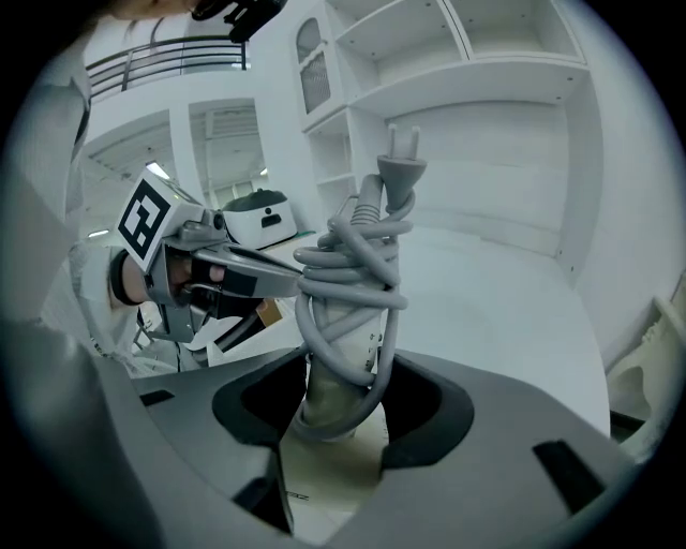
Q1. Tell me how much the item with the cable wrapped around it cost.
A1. Can't tell its price from a photo.

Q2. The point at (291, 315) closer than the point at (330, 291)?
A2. no

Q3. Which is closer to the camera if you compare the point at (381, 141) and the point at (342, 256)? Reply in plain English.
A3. The closer one is the point at (342, 256).

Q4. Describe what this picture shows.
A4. A wide-angle view from a gripper shows a grey cord with a two-pin plug wrapped around a handle, with another hand-held gripper and white shelving behind it.

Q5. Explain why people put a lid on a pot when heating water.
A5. A lid traps heat and steam, so the water boils faster.

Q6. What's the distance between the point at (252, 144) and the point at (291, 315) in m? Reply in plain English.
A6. I get 4.160 m.

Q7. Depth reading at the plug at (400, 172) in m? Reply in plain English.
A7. Its depth is about 0.077 m.

